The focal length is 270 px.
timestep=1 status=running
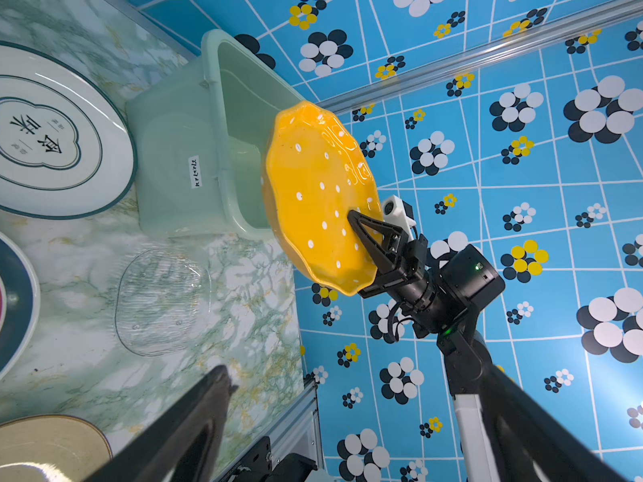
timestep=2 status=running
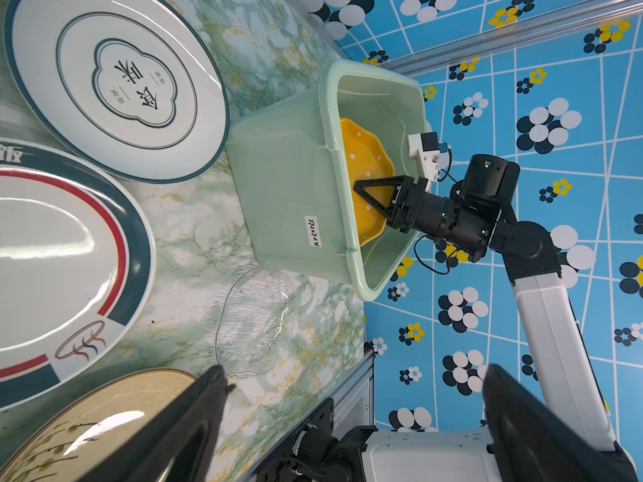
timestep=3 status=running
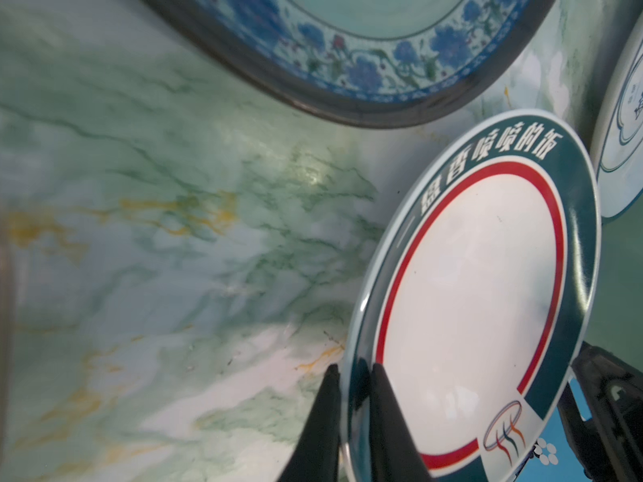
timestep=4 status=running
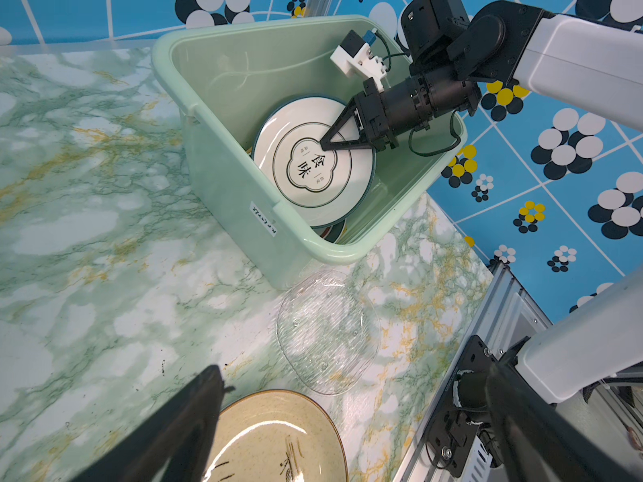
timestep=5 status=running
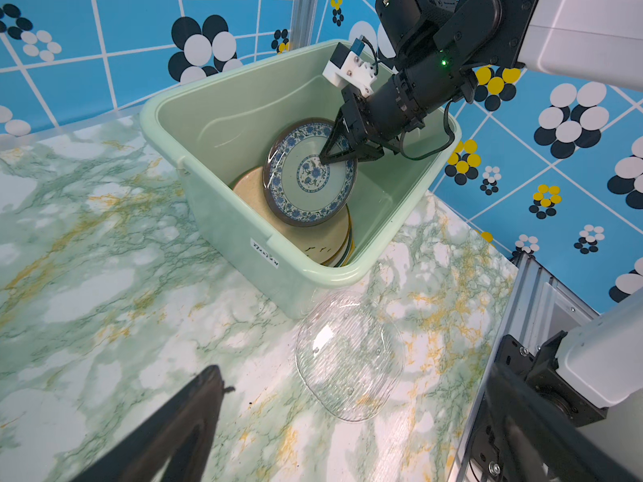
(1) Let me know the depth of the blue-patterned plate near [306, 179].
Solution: 0.385 meters
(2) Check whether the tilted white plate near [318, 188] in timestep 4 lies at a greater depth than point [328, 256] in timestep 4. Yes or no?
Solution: Yes
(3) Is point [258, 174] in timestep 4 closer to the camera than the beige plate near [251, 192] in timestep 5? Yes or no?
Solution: Yes
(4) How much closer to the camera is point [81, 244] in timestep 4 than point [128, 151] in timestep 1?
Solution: 0.075 meters
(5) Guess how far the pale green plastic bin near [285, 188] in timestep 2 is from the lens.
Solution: 0.322 meters
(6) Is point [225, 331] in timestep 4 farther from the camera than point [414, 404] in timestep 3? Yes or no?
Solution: Yes
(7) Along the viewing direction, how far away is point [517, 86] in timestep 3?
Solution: 0.110 meters
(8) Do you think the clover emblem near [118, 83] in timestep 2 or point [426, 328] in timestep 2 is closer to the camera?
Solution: The clover emblem near [118, 83] in timestep 2
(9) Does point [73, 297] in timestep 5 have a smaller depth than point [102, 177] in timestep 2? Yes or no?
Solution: No
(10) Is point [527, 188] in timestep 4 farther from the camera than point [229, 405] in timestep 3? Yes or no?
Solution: Yes
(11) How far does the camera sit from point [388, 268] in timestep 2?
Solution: 0.398 meters
